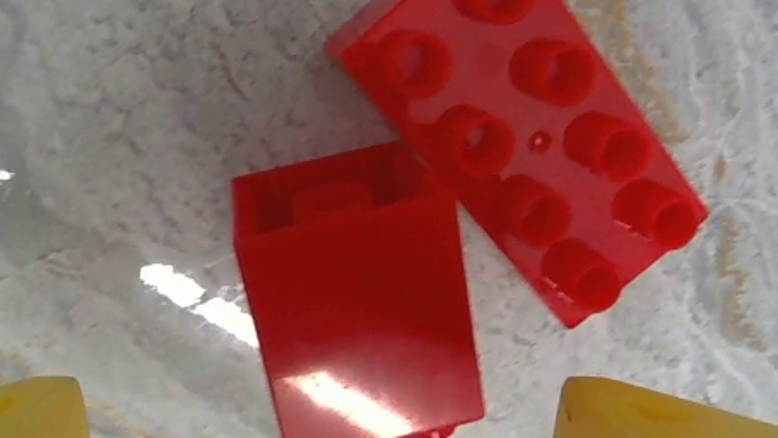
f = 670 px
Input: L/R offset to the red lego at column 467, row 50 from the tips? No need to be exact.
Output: 2 centimetres right
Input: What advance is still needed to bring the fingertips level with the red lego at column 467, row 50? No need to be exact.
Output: 3 centimetres
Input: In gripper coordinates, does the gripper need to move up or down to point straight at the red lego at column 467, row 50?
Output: up
